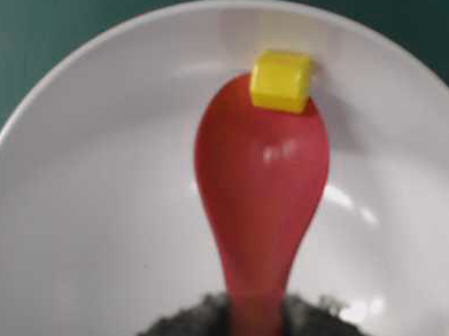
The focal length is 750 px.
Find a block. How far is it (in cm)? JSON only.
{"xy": [280, 72], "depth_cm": 19.0}
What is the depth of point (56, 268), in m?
0.23
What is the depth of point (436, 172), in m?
0.21
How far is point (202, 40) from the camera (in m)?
0.20
